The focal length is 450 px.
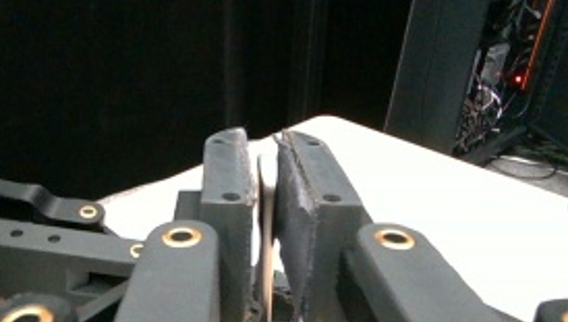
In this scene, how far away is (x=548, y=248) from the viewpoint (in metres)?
0.42

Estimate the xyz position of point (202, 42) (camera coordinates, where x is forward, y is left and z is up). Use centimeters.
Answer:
(132.8, 24.7, 35.5)

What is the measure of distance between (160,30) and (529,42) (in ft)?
4.53

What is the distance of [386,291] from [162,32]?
50.38 inches

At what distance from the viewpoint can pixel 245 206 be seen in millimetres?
80

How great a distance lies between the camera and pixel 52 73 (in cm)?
106.2

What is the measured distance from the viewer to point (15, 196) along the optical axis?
0.13 metres

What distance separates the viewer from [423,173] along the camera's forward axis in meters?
0.53

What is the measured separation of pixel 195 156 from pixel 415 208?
1105mm

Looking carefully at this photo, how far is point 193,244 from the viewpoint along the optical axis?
0.07 m

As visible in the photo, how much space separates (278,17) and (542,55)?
3.371ft

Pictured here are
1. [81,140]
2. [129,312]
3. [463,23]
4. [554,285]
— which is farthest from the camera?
[463,23]

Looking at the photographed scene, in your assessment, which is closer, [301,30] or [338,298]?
[338,298]

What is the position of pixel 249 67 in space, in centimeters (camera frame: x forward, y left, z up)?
(147.6, 11.6, 30.6)

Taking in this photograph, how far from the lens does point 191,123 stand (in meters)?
1.42

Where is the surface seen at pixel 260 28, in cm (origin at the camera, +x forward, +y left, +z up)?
(143.6, 7.9, 42.4)

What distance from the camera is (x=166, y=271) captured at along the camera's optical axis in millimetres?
62

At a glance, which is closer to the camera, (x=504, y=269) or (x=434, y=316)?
(x=434, y=316)

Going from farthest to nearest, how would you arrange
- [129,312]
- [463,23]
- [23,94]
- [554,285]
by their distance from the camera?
[463,23] → [23,94] → [554,285] → [129,312]

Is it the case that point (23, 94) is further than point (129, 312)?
Yes

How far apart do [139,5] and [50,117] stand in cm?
37.9

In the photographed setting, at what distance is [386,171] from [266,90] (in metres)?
1.07

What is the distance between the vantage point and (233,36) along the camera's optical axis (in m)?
1.39
